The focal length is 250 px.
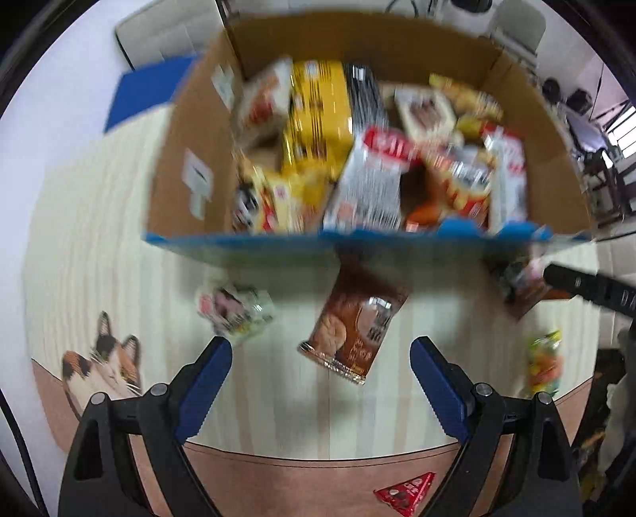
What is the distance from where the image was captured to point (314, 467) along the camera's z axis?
7.77 inches

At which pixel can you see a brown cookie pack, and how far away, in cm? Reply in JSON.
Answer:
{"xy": [354, 326], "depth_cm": 21.5}

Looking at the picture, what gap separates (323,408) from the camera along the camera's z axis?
20.7 cm

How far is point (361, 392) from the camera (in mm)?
208

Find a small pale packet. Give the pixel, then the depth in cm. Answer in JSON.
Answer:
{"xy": [234, 310], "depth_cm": 21.7}

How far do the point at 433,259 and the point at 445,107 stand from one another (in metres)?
0.169

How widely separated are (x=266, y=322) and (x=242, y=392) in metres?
0.079

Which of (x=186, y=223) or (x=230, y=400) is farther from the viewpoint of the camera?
(x=230, y=400)

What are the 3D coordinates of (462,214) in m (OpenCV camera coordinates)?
(0.116, -0.044, 0.170)

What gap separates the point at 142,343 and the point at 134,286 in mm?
69

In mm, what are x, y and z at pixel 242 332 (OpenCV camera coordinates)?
(-73, 60, 217)

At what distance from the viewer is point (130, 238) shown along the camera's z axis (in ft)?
0.784

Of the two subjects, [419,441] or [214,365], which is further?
[419,441]

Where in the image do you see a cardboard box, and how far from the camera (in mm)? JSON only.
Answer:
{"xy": [187, 131], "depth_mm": 144}

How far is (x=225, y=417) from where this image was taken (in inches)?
8.15

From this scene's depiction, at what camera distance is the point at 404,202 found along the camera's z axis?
20.1cm

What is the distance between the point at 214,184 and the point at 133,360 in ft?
0.773

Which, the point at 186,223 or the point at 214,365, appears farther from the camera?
the point at 186,223

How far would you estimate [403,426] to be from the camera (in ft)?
0.659

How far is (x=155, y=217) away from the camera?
12.1cm
